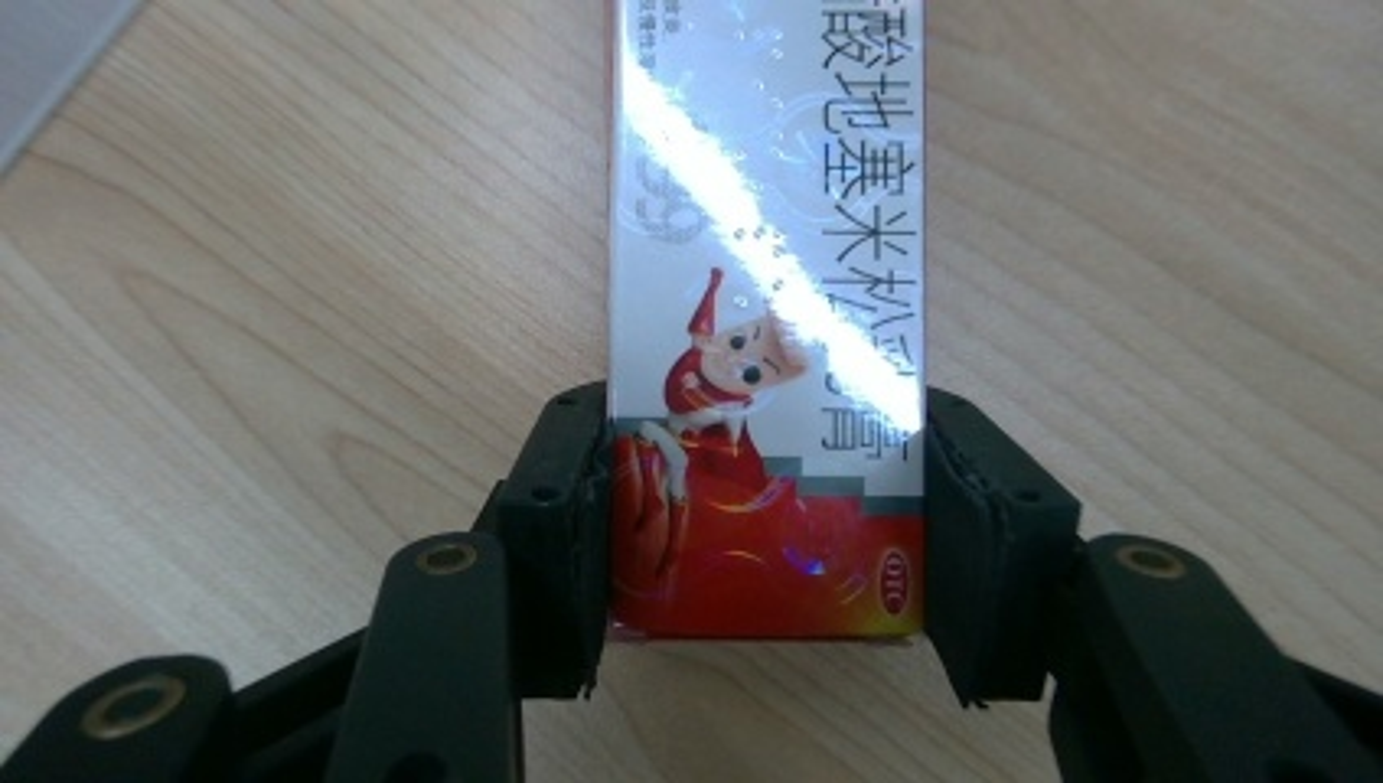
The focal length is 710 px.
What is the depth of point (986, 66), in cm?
13.3
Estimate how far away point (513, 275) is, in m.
0.130
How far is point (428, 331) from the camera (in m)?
0.129
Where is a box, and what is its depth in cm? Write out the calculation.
Position in the image: (764, 164)
Opposite edges: (611, 319), (921, 319)
Size in pixels = 921 - 611 = 310 px
Real size ≈ 4.0 cm
Distance = focal length · real size / size in pixels = 710 · 4.0 / 310 = 9.2 cm
